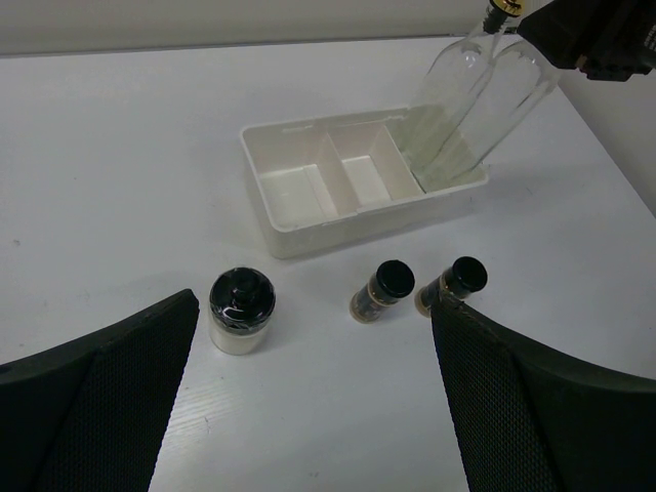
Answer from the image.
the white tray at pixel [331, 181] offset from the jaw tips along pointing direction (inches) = 13.0
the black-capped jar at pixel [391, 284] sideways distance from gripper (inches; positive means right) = 2.7
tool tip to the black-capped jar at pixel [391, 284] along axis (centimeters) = 14.7
